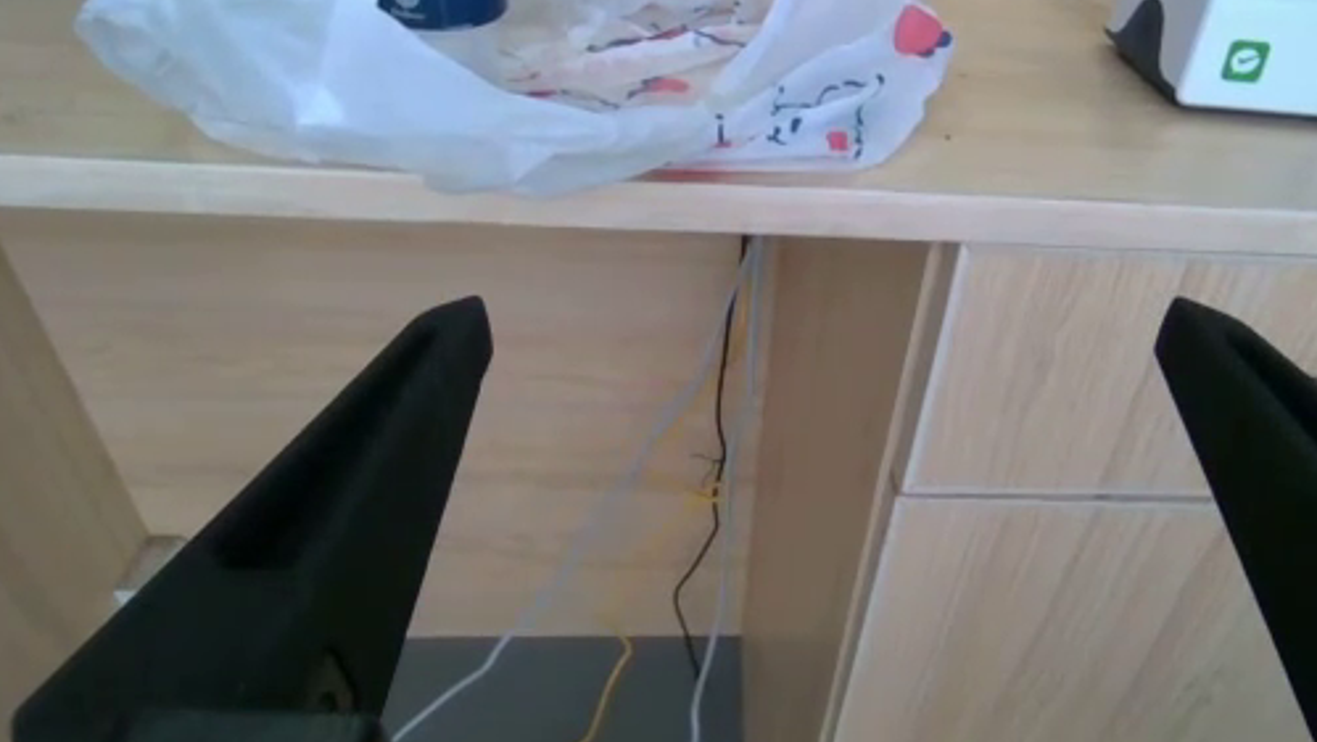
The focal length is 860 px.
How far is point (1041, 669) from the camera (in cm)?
49.3
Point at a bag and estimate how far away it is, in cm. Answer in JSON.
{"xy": [584, 54], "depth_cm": 38.9}
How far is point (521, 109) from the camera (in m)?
0.208
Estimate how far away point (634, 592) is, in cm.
115.7
